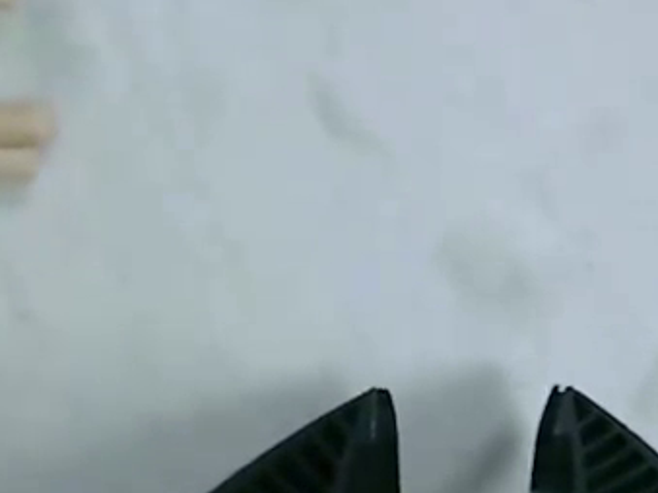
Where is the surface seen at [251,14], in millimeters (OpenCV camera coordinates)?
(-12, -38, 152)

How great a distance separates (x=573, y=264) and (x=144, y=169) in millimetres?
75

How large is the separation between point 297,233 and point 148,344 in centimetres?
2.9

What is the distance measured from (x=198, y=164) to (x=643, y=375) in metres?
0.086

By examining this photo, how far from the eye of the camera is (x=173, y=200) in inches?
5.70

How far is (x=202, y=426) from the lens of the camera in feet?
0.456

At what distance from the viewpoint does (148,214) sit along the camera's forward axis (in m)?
0.144

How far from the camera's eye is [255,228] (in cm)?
14.6

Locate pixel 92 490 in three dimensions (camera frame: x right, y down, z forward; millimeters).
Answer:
(-35, 37, 135)

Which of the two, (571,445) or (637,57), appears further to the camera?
(637,57)

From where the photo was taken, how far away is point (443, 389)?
0.147 m

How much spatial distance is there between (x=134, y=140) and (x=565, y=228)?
74 mm

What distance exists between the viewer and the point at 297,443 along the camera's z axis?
11.7cm

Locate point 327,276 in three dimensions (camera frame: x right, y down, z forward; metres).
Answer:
(0.000, 0.005, 0.147)

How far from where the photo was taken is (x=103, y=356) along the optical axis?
0.457 ft

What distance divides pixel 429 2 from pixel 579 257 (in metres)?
0.052

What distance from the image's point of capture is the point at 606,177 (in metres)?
0.158

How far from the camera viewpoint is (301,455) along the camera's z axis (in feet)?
0.378

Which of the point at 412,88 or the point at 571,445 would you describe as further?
the point at 412,88
